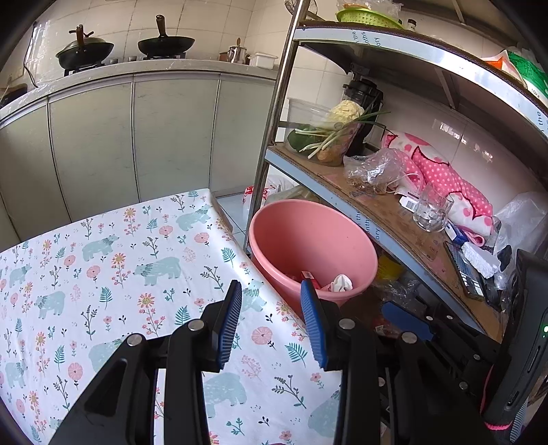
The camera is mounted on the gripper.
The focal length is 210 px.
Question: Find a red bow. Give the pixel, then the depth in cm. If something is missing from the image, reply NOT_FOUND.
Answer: NOT_FOUND

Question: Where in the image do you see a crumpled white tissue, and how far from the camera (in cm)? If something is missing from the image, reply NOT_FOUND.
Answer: (341, 282), 32.7 cm

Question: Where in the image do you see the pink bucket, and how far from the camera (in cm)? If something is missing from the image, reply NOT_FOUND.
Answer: (308, 236), 45.8 cm

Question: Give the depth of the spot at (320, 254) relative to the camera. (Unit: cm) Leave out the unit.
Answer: 47.4

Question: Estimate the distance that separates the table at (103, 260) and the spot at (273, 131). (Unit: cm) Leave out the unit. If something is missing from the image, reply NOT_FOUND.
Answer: 55.5

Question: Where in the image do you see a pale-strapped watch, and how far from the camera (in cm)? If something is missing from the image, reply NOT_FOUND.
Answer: NOT_FOUND

